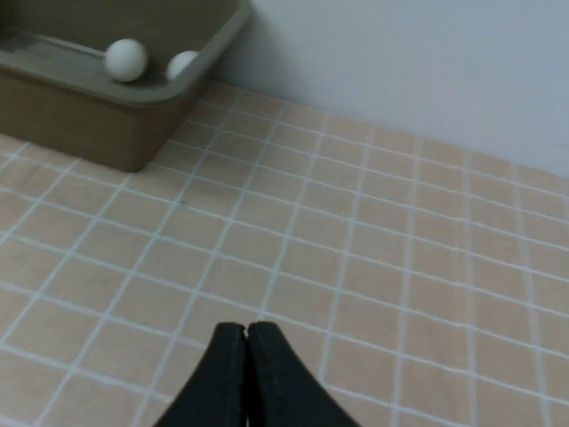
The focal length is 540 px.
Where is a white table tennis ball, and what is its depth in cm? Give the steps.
Pixel: (125, 60)
Opposite edges: (104, 60), (147, 60)
Size in the image = 147 - 104 = 43 px
Actual size ≈ 4.3 cm
Depth = focal length · actual size / size in the image = 540 · 4.3 / 43 = 54.0 cm
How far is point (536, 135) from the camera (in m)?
0.520
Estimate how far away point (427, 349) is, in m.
0.362
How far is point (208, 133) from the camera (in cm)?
51.1
